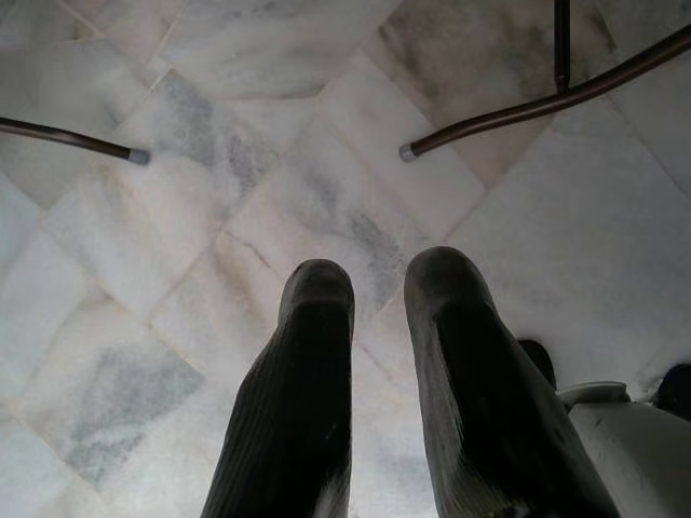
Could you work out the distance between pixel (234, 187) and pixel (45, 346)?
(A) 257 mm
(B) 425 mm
(B)
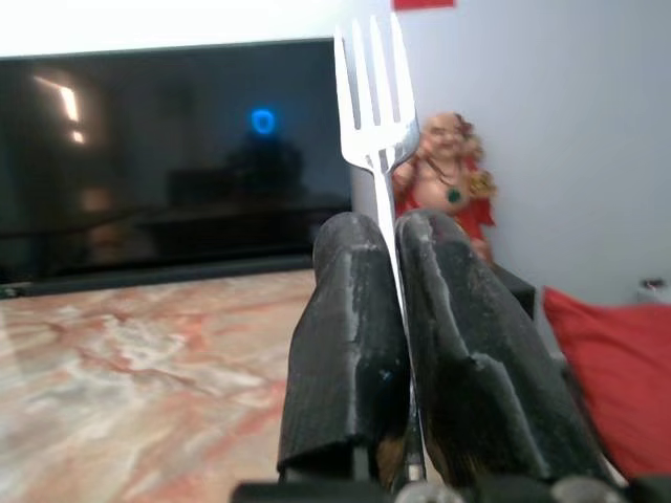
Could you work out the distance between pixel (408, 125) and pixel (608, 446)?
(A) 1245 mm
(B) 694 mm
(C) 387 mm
(B)
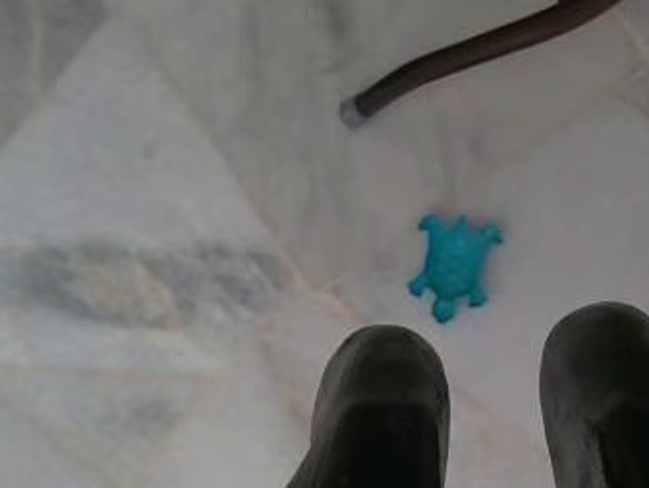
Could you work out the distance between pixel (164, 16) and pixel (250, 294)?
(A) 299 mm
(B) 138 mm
(A)
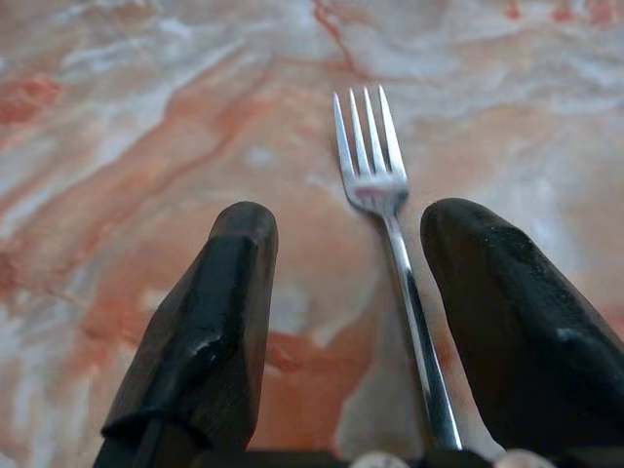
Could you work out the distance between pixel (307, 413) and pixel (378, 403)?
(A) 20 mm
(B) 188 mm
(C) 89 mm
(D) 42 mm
(A)
